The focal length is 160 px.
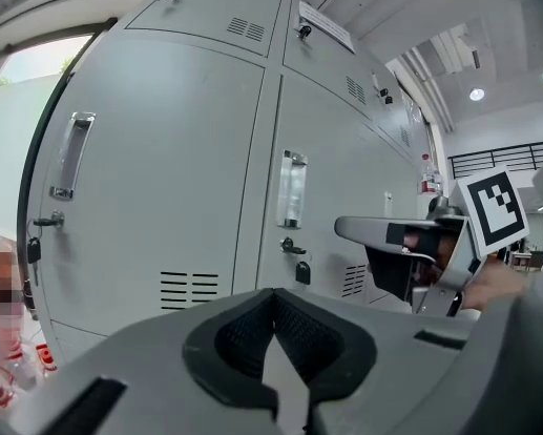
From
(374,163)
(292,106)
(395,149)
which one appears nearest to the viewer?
(292,106)

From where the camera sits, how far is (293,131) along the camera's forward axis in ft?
0.731

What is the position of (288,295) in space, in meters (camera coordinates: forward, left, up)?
(0.096, -0.011, -0.050)

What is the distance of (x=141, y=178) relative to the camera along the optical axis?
0.140 metres

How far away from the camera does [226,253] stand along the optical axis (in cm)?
18.3

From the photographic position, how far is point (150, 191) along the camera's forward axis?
146mm

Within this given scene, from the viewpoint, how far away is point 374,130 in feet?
1.077

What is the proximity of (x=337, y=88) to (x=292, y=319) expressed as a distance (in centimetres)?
41.2

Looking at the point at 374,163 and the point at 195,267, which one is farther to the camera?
the point at 374,163

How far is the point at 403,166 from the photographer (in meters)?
0.406

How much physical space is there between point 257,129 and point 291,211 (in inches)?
4.82

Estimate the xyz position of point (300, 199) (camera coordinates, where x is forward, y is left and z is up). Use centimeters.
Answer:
(22.7, -4.3, 2.7)

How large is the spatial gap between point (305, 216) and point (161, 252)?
19.2 cm

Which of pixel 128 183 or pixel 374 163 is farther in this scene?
pixel 374 163

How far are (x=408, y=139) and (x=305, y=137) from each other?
0.532m

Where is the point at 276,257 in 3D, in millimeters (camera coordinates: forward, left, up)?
(212, -7, -55)

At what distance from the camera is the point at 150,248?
5.76 inches

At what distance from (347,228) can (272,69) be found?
0.901 ft

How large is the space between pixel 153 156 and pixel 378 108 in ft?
1.788

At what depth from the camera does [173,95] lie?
0.486 ft

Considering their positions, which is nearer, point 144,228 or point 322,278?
point 144,228

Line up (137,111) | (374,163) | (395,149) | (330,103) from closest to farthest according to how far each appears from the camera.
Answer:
(137,111)
(330,103)
(374,163)
(395,149)

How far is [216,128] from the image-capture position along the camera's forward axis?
175 mm
